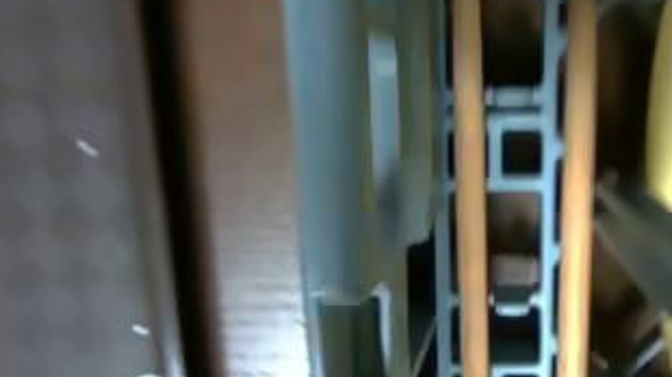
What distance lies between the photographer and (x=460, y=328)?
18.3 cm

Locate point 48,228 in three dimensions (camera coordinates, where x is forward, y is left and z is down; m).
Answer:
(0.218, 0.081, 0.012)

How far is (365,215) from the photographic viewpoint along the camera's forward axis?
0.102 metres

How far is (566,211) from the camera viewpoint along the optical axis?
0.558 ft

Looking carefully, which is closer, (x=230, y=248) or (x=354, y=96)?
(x=354, y=96)

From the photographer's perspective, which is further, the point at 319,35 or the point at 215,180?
the point at 215,180

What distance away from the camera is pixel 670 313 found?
10.5cm

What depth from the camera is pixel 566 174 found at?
169mm

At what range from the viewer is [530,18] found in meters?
0.175

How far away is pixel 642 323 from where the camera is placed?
183 millimetres

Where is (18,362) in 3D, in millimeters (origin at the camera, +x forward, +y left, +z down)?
(228, 95, 54)

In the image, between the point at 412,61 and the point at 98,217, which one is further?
the point at 98,217

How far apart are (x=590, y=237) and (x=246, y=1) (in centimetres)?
10.9

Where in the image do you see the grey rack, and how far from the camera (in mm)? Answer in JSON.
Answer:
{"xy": [324, 126], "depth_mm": 97}

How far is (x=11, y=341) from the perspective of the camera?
22.7cm

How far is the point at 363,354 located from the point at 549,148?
8.4 cm

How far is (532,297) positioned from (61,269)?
0.136 metres

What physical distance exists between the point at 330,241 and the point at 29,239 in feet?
0.488
